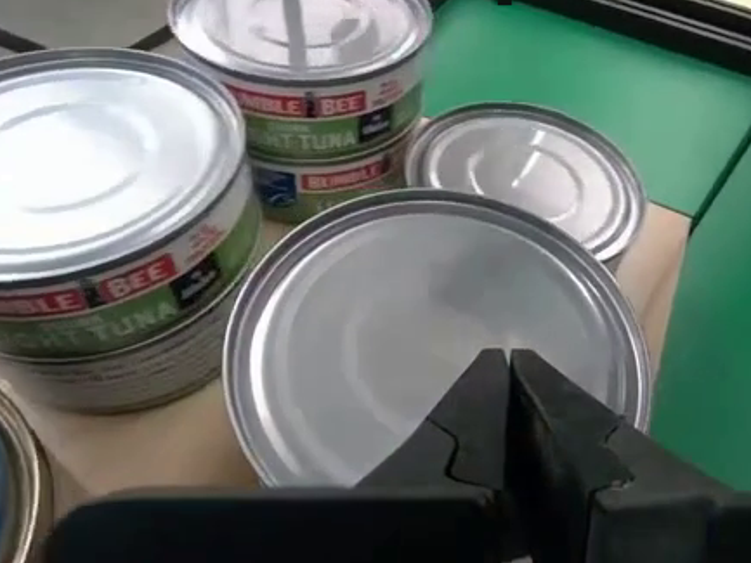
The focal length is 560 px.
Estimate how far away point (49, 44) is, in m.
1.722
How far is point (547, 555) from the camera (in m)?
0.077
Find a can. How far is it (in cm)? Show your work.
Position in the image: (311, 51)
Endpoints: (197, 61), (423, 64)
Size in pixels = sqrt((423 - 197)**2 + (64 - 61)**2) = 226 px
Real size ~ 7.0 cm
Depth = focal length * real size / size in pixels = 560 * 7.0 / 226 = 17.3 cm
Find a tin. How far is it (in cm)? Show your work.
Position in the image: (424, 276)
Endpoints: (224, 367), (615, 289)
Size in pixels = sqrt((615 - 224)**2 + (367 - 289)**2) = 399 px
Real size ~ 8.3 cm
Depth = focal length * real size / size in pixels = 560 * 8.3 / 399 = 11.6 cm
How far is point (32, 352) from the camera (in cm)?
13.0
